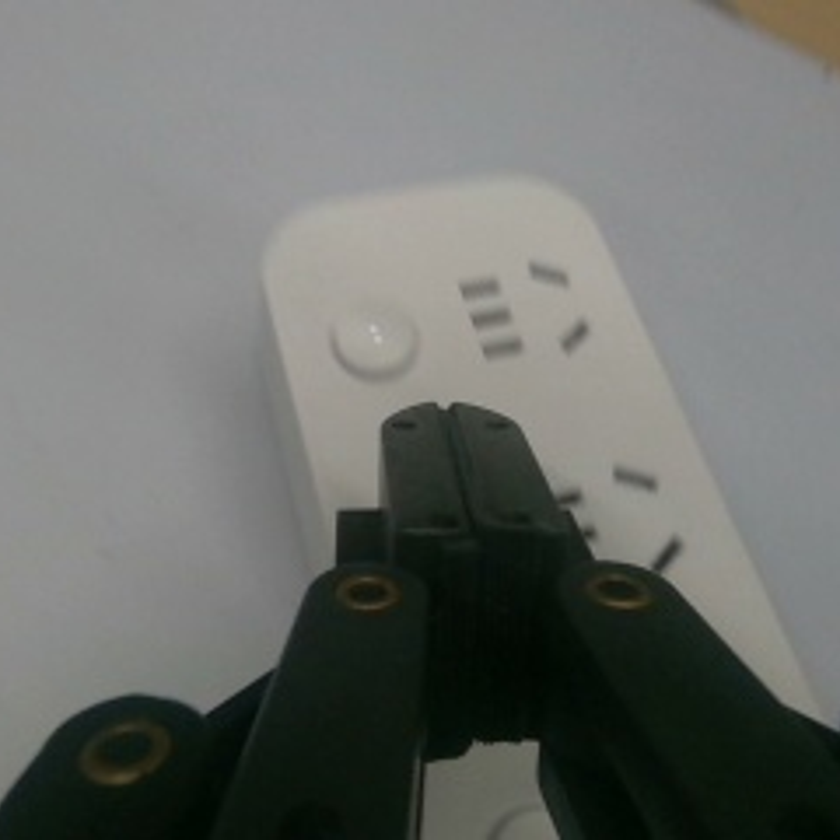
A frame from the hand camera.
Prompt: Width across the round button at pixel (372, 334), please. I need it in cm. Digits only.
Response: 1.4

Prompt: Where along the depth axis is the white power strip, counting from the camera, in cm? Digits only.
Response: 13.8

